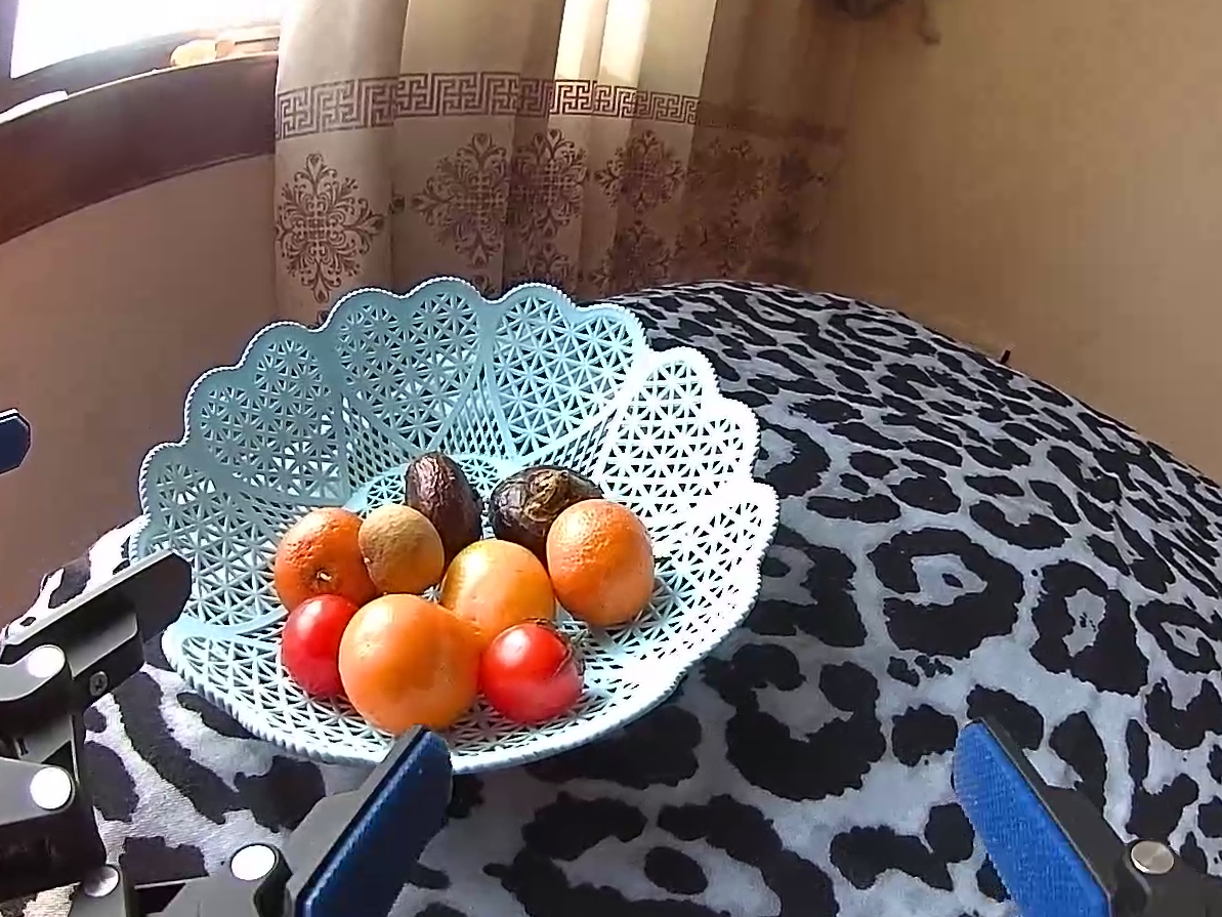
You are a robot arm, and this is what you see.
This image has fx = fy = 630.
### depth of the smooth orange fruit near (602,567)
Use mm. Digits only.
185

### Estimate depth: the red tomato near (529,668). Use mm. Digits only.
156

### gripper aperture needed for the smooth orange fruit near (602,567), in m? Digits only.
0.032

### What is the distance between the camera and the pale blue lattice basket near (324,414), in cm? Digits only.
22.9

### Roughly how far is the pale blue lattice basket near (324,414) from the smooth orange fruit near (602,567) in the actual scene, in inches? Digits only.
6.0

